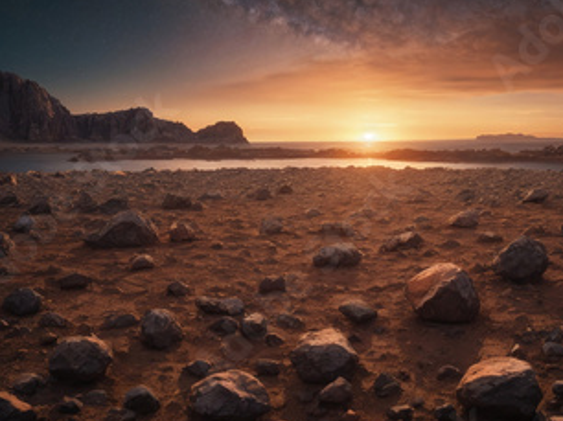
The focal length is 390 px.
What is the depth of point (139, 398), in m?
2.861
